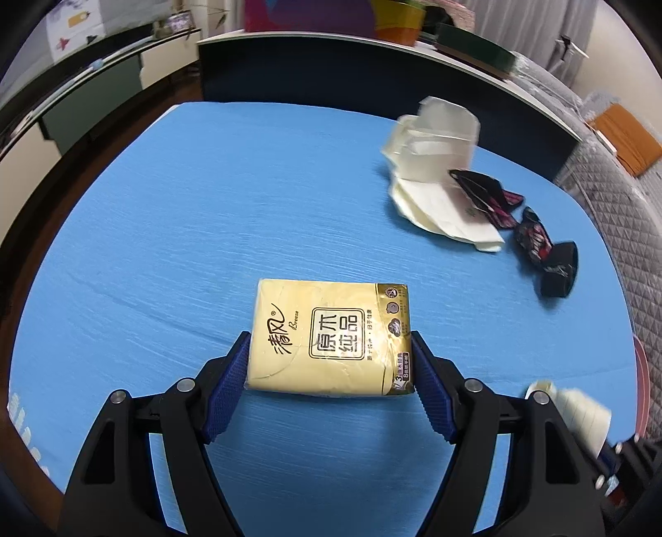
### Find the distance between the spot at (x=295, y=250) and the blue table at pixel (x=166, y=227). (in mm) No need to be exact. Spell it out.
ninety-nine millimetres

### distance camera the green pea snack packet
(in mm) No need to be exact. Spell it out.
not in this picture

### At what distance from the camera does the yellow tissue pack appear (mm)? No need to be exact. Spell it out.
one hundred two millimetres

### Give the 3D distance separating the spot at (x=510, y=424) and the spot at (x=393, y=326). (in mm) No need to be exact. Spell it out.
sixty-four millimetres

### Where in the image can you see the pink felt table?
can't see any pink felt table

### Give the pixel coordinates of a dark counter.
(x=331, y=66)

